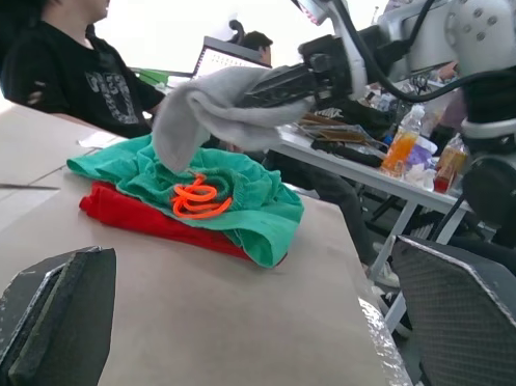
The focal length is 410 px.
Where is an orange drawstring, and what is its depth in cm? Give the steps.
Position in the image: (193, 194)
Edge pixels: (175, 212), (216, 190)
Size in pixels = √((216 - 175)² + (212 - 190)²) = 47 px
Real size ≈ 4.7 cm
Depth = focal length × real size / size in pixels = 410 × 4.7 / 47 = 41.0 cm
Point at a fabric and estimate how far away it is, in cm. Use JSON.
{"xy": [52, 75], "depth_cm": 89.1}
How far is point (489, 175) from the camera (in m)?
0.328
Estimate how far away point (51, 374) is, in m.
0.061
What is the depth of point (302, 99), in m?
0.331
